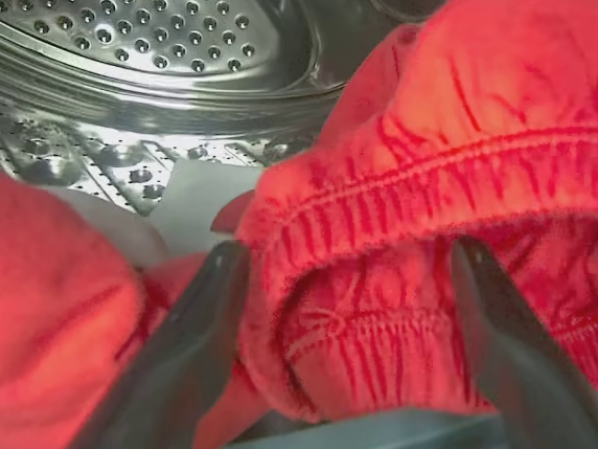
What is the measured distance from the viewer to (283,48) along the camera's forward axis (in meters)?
0.363

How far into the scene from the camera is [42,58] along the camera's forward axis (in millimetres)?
344

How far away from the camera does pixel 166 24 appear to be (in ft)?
1.131

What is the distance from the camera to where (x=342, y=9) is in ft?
1.127

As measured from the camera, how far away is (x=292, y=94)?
0.379 meters

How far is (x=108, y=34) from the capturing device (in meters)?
0.347
